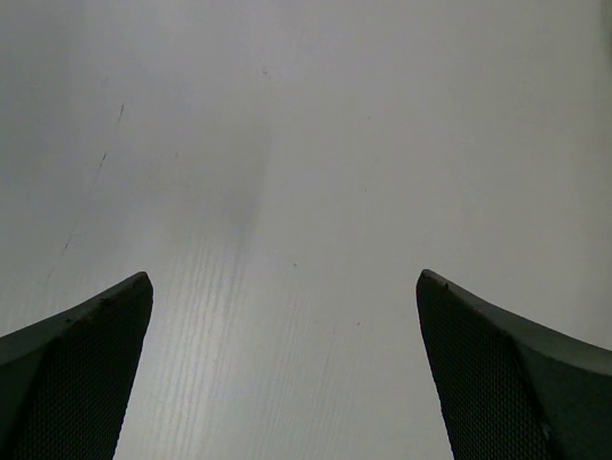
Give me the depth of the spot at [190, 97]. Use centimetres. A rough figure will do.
about 24cm

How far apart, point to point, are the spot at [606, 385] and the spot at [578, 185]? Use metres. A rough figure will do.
about 0.46m

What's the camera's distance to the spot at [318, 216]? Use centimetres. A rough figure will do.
about 29cm

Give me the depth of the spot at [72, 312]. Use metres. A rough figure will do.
about 0.11m

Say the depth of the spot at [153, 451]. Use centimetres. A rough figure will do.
about 23cm

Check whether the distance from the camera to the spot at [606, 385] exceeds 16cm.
nope

